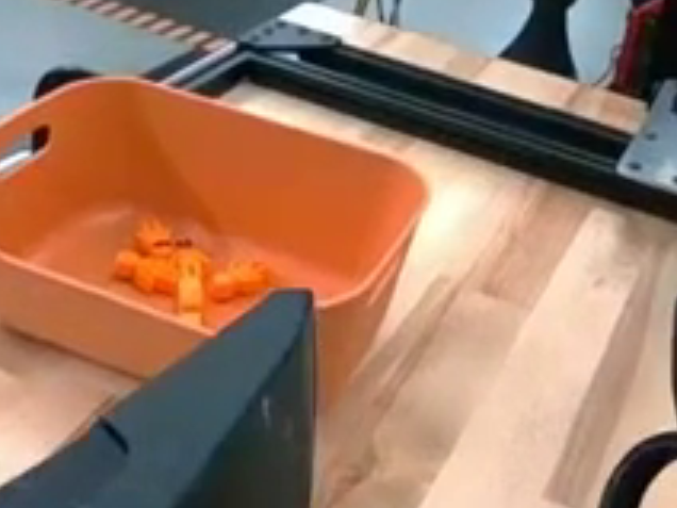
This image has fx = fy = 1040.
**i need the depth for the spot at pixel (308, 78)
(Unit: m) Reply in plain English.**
Relative to the camera, the spot at pixel (308, 78) sits at a depth of 0.739 meters.

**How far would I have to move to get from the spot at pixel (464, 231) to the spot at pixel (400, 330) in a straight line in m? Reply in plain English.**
The direct distance between the spot at pixel (464, 231) and the spot at pixel (400, 330) works out to 0.108 meters.

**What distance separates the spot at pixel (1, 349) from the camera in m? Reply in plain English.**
The distance from the camera to the spot at pixel (1, 349) comes out to 0.490 meters.

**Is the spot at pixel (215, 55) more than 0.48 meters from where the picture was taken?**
yes

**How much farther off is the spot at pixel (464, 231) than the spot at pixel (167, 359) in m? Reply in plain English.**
How much farther the spot at pixel (464, 231) is than the spot at pixel (167, 359) from the camera: 0.163 meters.

